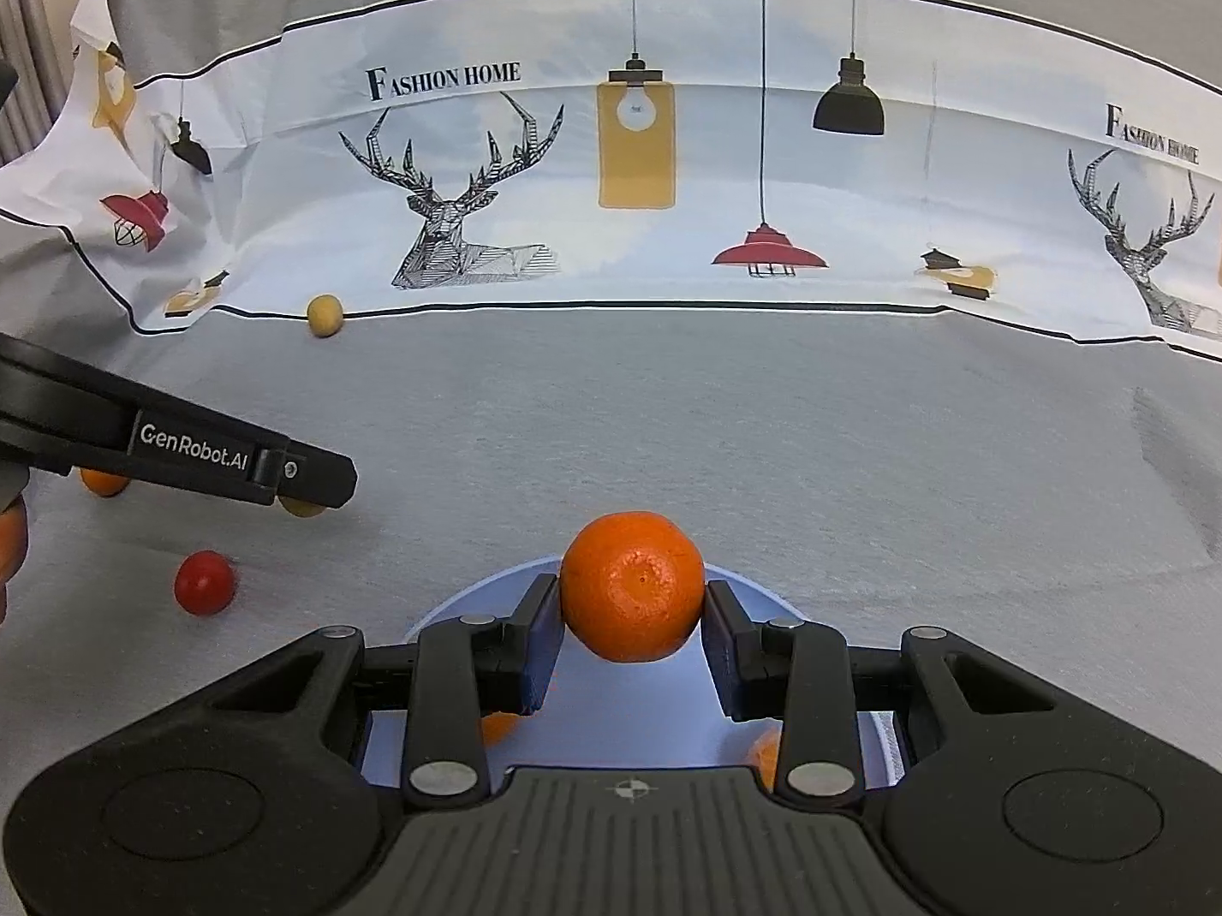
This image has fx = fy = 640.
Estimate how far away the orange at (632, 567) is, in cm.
14.1
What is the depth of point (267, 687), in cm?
7.3
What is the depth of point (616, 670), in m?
0.245
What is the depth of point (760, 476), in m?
0.313
